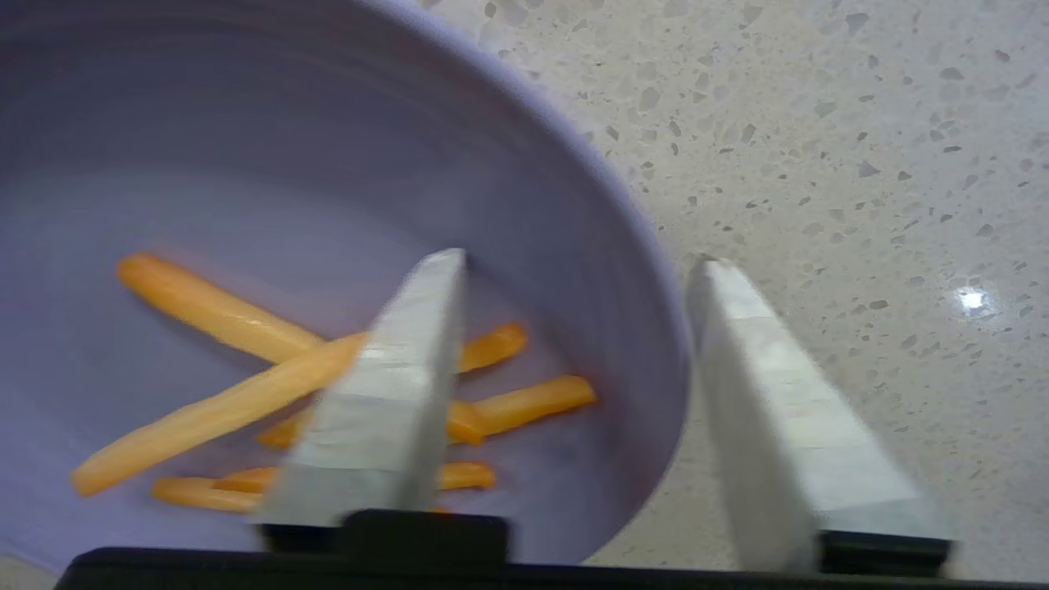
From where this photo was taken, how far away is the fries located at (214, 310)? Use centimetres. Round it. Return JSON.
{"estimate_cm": 13}
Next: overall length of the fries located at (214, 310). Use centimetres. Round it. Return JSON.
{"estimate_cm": 5}
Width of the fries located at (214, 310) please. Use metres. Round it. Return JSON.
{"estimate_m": 0.01}
